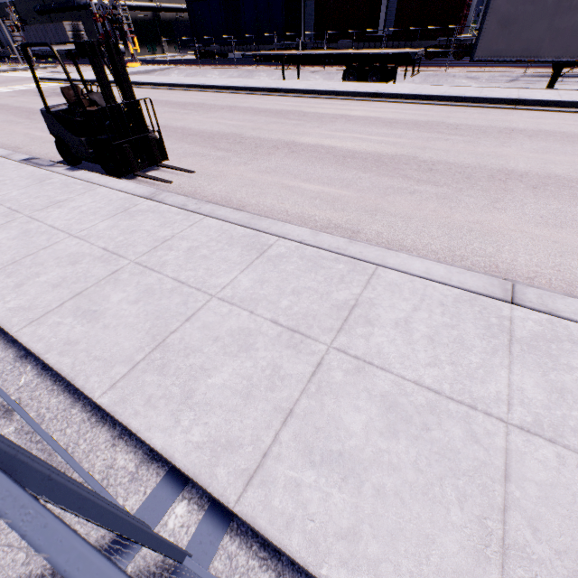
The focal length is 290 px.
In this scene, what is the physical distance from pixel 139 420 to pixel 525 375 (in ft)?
9.02

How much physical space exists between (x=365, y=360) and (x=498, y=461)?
96cm

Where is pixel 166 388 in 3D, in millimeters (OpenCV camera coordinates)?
(-897, 732, 2119)

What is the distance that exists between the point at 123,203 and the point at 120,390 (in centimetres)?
351

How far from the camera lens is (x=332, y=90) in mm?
12875

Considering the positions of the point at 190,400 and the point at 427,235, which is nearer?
the point at 190,400

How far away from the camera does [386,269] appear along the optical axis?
10.2ft

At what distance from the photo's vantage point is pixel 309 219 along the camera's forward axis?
4531 millimetres

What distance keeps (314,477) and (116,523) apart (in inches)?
42.5

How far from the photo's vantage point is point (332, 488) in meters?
1.62

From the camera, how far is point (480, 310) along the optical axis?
2609 millimetres

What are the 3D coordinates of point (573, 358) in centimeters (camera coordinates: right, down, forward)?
(218, 53, 221)

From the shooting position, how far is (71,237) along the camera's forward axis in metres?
3.81

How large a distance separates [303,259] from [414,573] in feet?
8.46

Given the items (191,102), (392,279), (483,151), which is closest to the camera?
(392,279)

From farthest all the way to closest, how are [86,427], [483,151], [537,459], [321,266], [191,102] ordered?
1. [191,102]
2. [483,151]
3. [321,266]
4. [86,427]
5. [537,459]

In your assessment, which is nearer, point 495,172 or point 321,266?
point 321,266

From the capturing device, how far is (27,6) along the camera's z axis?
45812 mm

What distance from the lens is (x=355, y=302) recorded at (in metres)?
2.74

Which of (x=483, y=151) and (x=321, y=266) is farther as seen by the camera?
(x=483, y=151)

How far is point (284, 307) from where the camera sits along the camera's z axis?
2.71 metres

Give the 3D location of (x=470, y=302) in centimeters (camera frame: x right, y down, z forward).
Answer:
(169, 12, 269)

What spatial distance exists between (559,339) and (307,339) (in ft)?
6.69
